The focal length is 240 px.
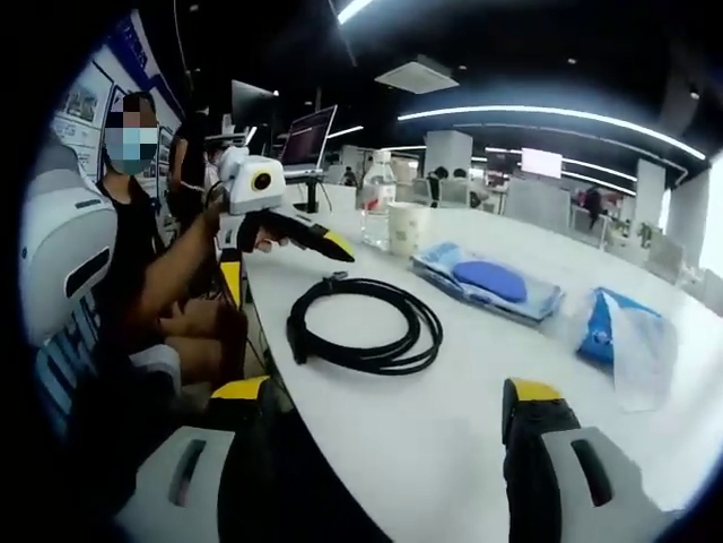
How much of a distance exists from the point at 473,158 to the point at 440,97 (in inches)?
64.71

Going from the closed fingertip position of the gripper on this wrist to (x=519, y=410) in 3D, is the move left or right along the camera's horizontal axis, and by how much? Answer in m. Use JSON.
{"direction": "right", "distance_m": 0.041}

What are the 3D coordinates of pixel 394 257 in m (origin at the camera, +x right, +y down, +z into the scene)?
(0.019, -0.031, 0.399)

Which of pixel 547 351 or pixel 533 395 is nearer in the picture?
pixel 533 395

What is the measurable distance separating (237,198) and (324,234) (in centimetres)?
12.0

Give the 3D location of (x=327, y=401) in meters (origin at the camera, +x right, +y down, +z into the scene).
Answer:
(-0.037, 0.081, 0.138)

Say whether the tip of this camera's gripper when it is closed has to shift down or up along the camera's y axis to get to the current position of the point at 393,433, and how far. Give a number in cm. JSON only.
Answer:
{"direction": "down", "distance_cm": 3.7}

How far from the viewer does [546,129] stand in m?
3.45

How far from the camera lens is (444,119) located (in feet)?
14.50

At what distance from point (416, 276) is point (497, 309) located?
0.12 metres

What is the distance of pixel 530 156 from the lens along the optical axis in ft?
8.63

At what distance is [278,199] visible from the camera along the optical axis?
278 mm

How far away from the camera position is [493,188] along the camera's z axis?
132.61 inches

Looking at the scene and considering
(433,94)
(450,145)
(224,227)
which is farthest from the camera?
(450,145)

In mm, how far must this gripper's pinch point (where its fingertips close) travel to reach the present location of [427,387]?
40

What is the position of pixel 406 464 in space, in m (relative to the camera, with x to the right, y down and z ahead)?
(0.012, 0.101, 0.099)

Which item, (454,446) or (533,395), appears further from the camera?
(454,446)

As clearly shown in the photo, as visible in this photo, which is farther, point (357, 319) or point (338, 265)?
point (338, 265)

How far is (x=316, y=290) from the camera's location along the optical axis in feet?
0.80

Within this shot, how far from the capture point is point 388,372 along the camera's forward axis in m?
0.15

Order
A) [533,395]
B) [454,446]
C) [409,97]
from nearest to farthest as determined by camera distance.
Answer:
[533,395] < [454,446] < [409,97]

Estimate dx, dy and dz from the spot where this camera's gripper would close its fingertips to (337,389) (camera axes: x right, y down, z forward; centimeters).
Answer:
(-4.3, 2.2, 2.0)

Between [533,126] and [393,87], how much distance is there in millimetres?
2979

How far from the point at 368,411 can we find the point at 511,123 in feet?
18.72

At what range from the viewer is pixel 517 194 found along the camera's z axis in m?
1.33

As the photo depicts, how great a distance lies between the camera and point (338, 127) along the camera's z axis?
4798mm

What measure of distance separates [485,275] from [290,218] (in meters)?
0.27
